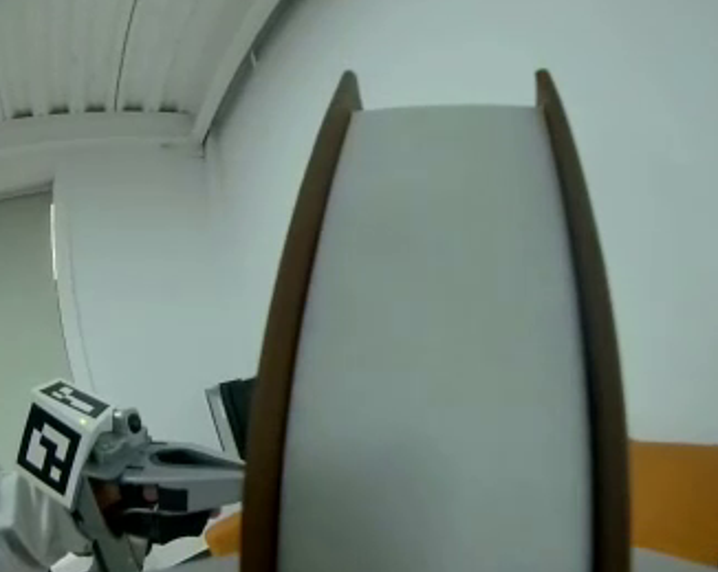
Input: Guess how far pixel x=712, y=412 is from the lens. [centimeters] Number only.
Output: 36.2
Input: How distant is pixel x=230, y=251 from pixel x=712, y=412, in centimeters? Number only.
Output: 241.8
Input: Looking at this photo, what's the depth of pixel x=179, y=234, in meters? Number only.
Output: 2.144
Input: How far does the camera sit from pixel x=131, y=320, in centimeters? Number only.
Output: 184.8
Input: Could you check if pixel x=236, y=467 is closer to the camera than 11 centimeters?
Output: no
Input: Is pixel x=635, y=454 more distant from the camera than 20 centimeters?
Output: yes
